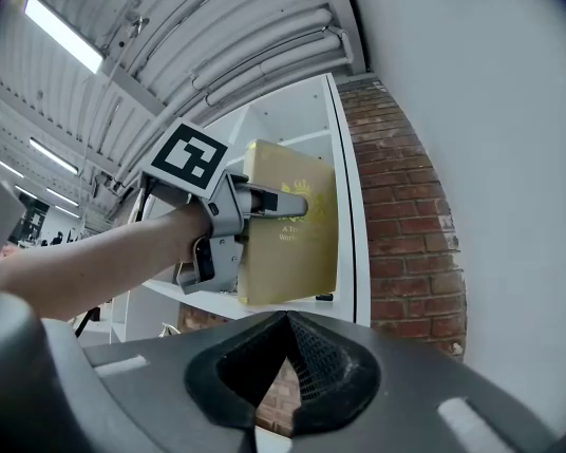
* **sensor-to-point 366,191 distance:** 50.5 cm
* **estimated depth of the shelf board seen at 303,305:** 19.2 cm
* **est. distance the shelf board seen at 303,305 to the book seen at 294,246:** 7.9 cm
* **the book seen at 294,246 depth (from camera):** 21.6 cm
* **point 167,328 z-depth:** 35.9 cm
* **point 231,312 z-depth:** 21.6 cm
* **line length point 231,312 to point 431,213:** 58.5 cm
